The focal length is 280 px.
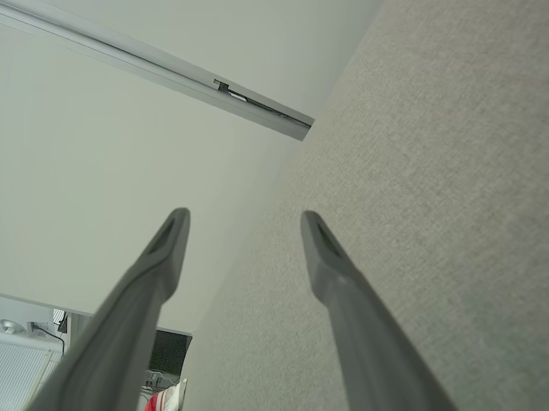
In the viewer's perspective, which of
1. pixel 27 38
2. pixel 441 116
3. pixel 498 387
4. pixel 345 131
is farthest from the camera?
pixel 27 38

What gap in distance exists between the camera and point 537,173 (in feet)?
0.42

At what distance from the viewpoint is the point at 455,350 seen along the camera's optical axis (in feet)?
0.45

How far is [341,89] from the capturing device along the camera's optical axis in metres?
0.35

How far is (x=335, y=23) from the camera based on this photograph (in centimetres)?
57.4

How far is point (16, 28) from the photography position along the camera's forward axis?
510mm

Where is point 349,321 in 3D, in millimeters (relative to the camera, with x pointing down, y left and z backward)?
(28, -18, -70)

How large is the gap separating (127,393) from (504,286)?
151 mm

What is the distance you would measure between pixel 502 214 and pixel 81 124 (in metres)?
0.80

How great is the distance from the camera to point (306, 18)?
0.56 meters

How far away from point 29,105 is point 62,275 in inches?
24.95

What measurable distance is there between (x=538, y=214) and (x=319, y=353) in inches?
6.35

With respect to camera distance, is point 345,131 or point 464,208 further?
point 345,131

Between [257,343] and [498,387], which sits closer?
[498,387]

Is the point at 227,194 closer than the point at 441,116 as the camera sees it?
No

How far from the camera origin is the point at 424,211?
17.4 cm

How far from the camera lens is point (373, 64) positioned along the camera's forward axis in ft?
0.96

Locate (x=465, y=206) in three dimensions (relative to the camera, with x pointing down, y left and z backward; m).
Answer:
(0.001, -0.099, -0.153)

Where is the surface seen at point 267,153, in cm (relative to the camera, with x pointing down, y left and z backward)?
(-13.9, 2.0, -73.7)

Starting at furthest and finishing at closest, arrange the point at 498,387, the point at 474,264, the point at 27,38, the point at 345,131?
the point at 27,38 → the point at 345,131 → the point at 474,264 → the point at 498,387

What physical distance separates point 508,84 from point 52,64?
77.4 centimetres

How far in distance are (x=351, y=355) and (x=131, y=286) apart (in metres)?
0.06

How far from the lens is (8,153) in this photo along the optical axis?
0.67m
